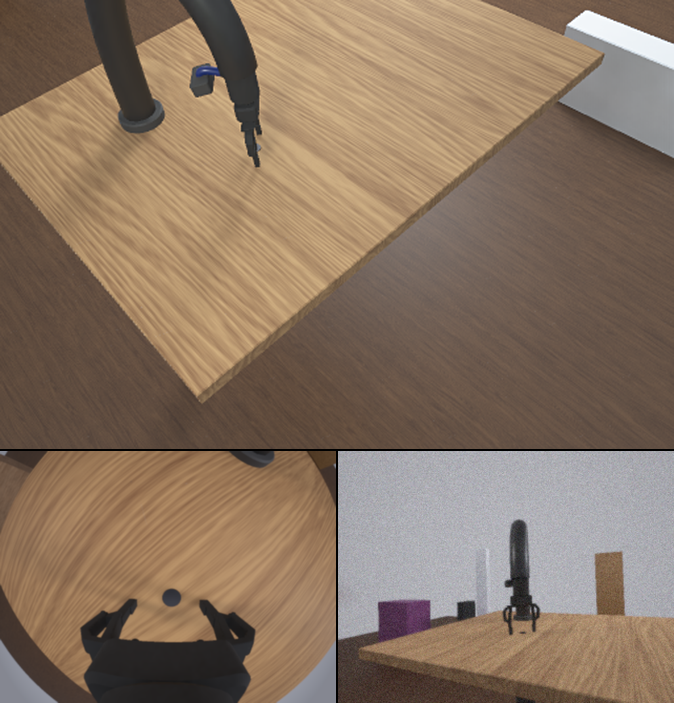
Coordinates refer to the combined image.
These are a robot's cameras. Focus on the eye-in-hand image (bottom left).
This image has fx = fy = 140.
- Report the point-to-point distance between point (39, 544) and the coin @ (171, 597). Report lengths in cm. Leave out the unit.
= 22.0
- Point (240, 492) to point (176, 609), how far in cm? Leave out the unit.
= 17.2
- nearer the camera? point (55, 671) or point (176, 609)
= point (176, 609)
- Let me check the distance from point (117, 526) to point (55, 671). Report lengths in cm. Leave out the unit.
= 258.9
